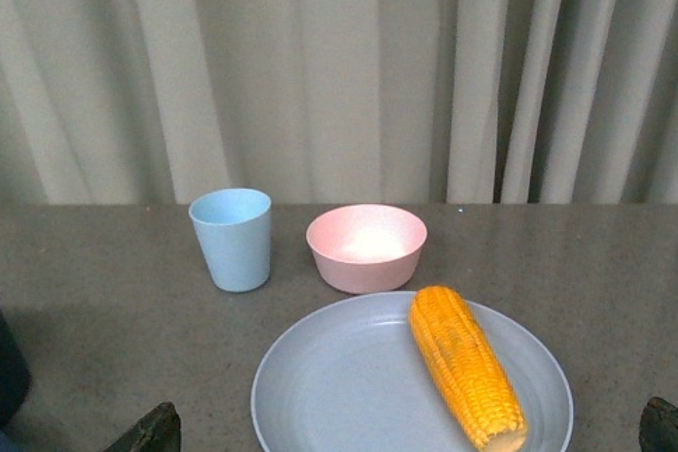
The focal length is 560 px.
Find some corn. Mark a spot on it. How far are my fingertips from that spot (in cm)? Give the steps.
Where the fingertips would meet: at (406, 415), depth ≈ 10.0 cm
Corn: at (469, 368), depth ≈ 38.4 cm
Forward = object depth - fingertip depth = 38.4 - 10.0 = 28.4 cm
Right of the fingertips ≈ 6.6 cm
Down from the fingertips ≈ 3.1 cm
Total distance = sqrt(forward^2 + right^2 + down^2) = sqrt(28.4^2 + 6.6^2 + 3.1^2) = 29.3 cm
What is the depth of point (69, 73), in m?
0.633
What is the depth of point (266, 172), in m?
0.730
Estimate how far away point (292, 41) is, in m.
0.624
